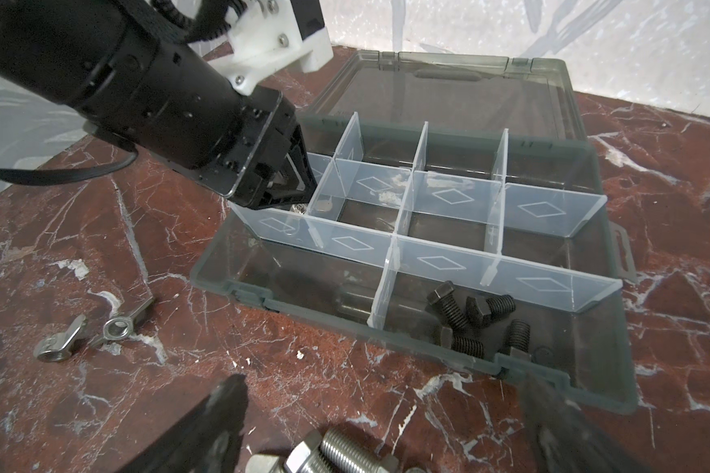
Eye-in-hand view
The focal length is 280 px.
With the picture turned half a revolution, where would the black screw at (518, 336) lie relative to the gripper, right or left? Left.
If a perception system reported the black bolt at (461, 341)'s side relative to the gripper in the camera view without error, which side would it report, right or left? Right.
